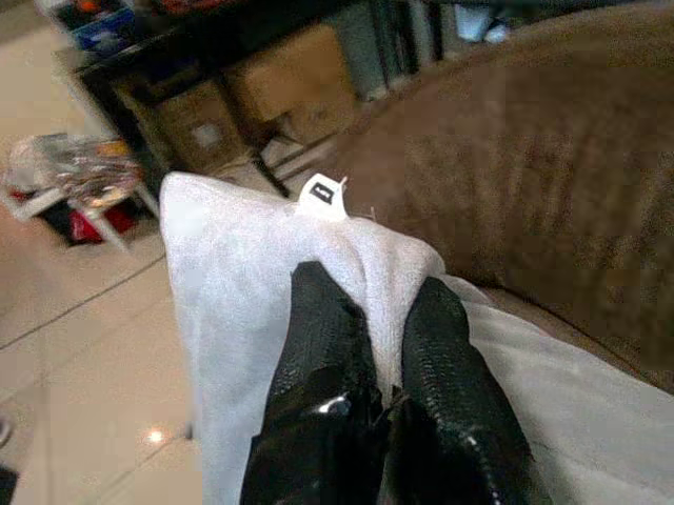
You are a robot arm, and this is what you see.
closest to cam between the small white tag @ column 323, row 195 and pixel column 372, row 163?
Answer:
The small white tag @ column 323, row 195
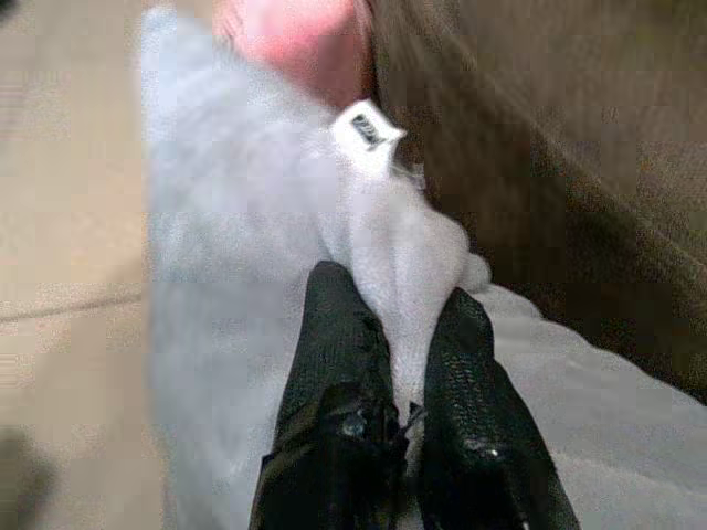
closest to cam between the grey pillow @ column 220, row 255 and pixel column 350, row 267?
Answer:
Pixel column 350, row 267
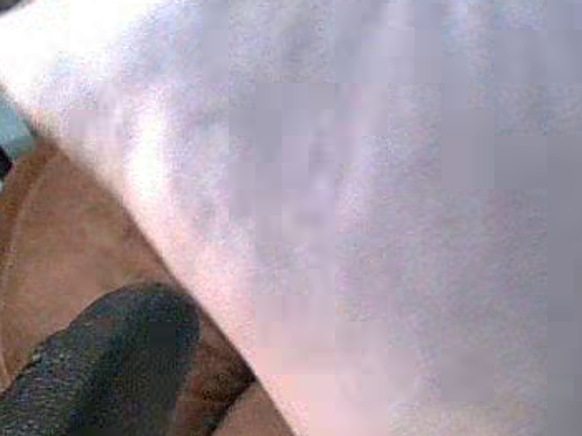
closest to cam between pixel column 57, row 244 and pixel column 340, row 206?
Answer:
Pixel column 340, row 206
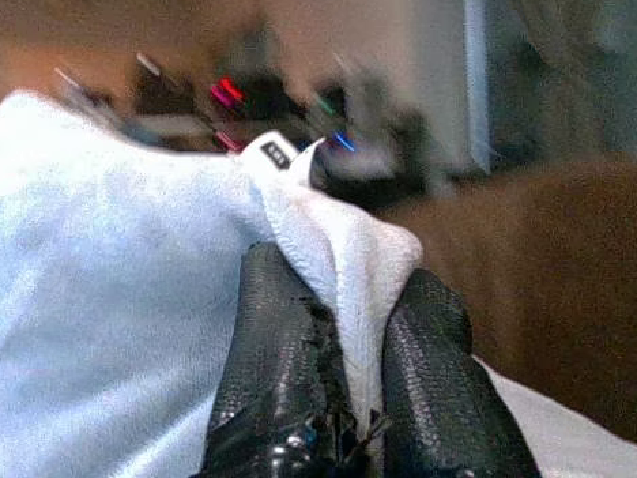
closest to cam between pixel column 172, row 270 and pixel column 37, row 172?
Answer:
Pixel column 172, row 270
